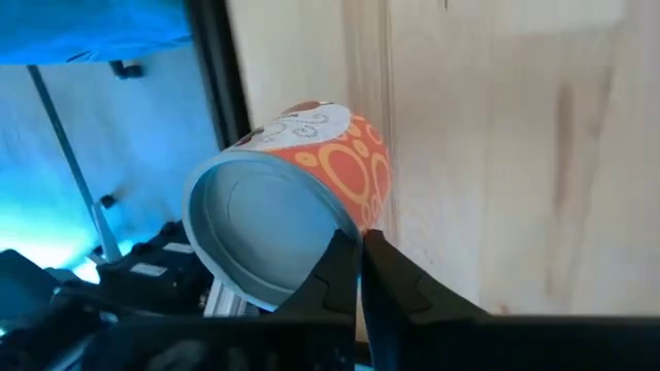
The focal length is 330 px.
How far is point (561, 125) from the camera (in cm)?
15.6
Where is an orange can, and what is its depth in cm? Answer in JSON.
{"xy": [345, 167], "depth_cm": 10.1}
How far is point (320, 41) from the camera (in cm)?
18.5
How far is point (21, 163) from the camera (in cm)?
164.5
